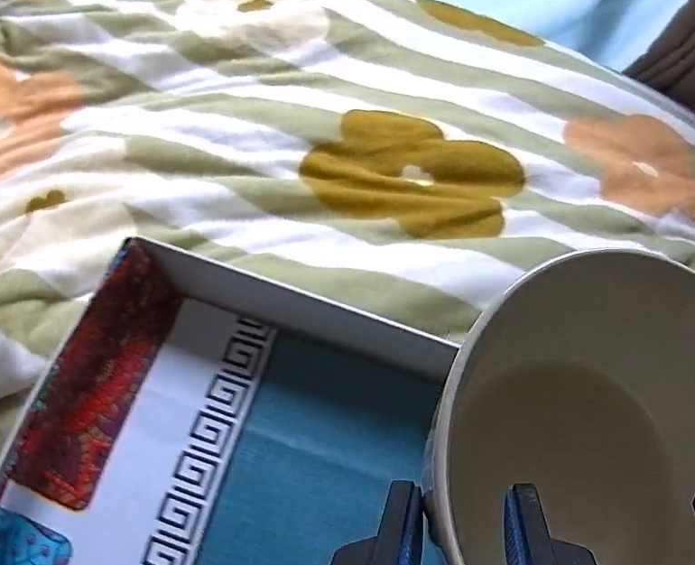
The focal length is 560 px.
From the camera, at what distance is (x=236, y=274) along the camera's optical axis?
0.307m

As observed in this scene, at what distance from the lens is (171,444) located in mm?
277

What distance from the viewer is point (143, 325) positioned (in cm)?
31.6

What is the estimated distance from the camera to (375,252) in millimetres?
598

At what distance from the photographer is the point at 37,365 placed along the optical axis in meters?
0.478

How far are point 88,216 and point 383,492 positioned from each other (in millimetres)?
460

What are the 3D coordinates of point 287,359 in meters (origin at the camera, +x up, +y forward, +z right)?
(-0.043, 0.317, -0.035)

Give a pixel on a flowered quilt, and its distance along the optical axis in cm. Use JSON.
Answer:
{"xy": [284, 123], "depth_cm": 70.4}

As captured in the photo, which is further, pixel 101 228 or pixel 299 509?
pixel 101 228

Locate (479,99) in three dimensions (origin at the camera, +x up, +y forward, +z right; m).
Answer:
(0.293, 0.829, 0.196)

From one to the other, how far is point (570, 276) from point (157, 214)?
0.535 meters

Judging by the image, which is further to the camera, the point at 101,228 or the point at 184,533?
the point at 101,228

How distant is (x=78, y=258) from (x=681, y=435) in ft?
1.811

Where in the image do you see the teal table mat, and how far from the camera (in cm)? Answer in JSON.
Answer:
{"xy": [320, 457], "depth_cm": 28.6}

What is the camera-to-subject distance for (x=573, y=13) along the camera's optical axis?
1126mm

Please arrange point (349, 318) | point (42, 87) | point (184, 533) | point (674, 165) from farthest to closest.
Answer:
point (674, 165)
point (42, 87)
point (349, 318)
point (184, 533)

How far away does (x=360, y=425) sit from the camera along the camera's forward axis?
29.8cm

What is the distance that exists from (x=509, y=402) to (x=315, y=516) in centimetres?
15.9

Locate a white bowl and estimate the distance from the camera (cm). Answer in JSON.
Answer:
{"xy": [609, 430], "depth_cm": 14.9}

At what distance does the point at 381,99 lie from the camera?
777mm
